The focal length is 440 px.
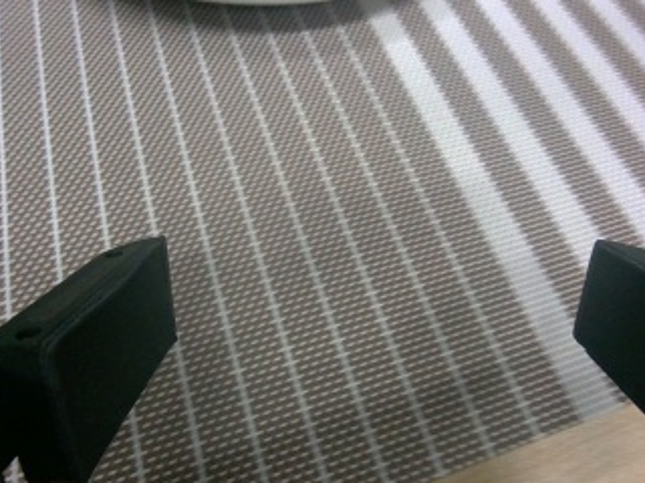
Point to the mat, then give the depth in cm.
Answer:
[311,250], 12.1 cm

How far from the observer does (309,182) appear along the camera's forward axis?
0.131m

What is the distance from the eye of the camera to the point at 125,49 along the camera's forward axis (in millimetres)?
151

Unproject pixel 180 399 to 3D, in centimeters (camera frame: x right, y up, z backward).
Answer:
(-3.4, -3.7, -10.4)

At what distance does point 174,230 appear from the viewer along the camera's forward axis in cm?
12.2

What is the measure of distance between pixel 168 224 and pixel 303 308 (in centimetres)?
4.5

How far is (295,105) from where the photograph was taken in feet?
0.470

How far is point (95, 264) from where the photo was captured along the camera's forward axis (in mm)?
78

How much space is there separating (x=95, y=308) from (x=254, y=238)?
59 mm

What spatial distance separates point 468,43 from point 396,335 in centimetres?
11.4

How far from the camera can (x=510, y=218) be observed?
0.128 m

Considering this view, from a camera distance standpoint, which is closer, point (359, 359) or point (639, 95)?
point (359, 359)

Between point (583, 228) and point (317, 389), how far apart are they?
0.300 ft

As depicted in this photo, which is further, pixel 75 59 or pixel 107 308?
pixel 75 59

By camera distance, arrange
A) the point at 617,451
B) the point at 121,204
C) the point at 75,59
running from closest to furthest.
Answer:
the point at 617,451, the point at 121,204, the point at 75,59

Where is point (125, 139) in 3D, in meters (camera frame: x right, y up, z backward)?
(-0.060, 0.031, -0.135)

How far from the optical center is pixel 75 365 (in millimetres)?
61

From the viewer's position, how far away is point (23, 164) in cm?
12.9
